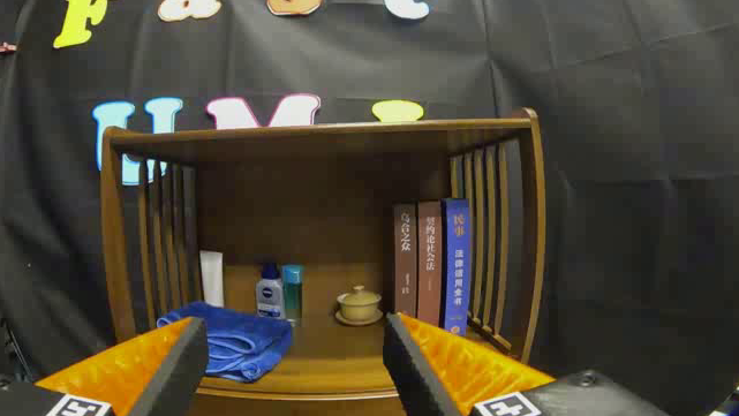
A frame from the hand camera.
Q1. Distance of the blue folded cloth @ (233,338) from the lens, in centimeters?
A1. 48.2

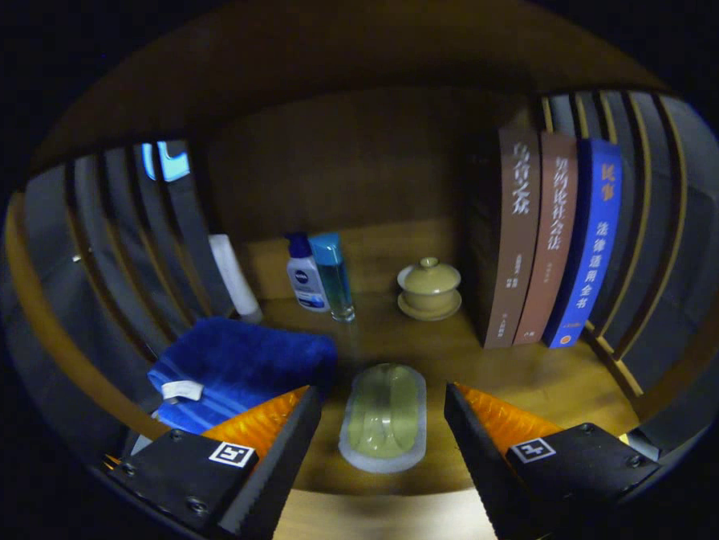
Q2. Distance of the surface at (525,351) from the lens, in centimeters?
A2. 24.3

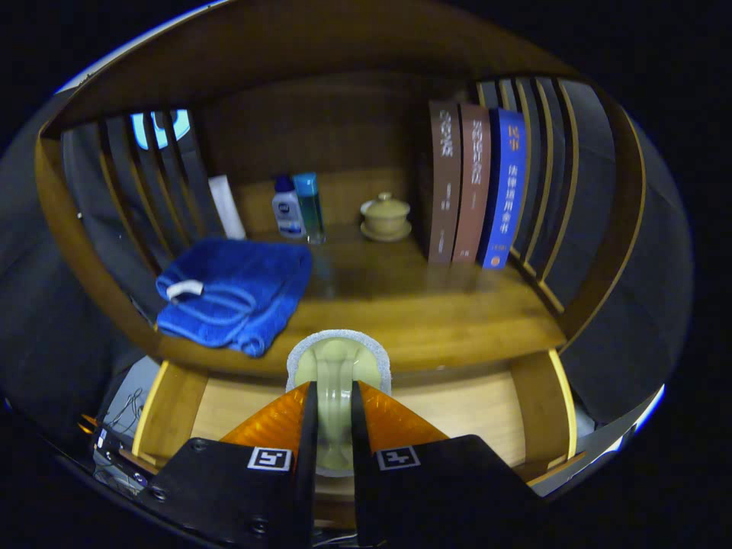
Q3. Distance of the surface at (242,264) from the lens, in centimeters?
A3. 27.7

